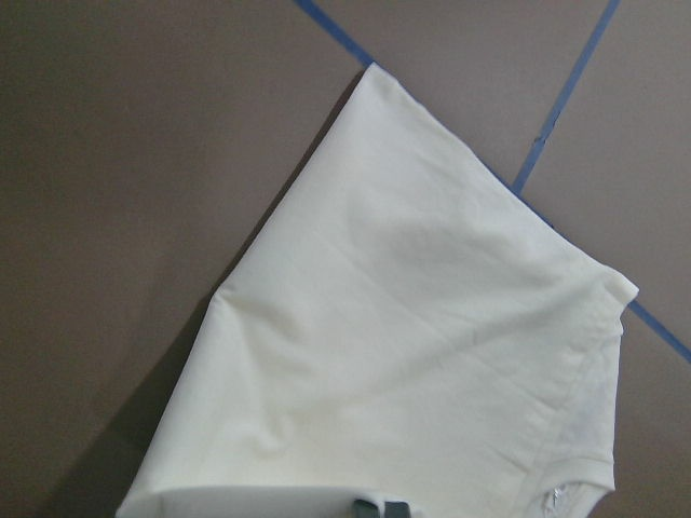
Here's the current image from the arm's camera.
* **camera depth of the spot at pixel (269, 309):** 304 mm.
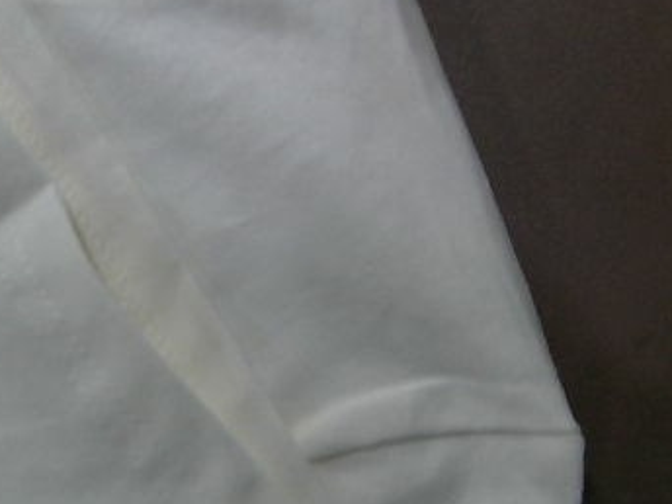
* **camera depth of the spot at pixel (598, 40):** 186 mm.
